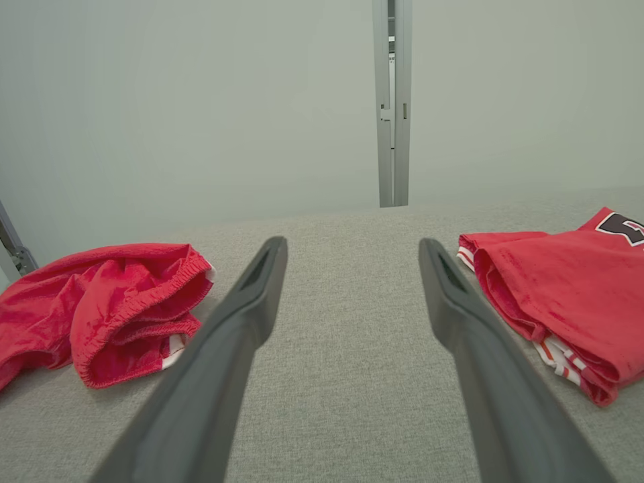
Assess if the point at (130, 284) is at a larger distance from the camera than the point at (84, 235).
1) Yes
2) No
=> 2
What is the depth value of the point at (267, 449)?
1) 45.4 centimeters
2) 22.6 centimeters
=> 2
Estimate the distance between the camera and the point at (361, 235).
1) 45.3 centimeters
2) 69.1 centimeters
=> 1
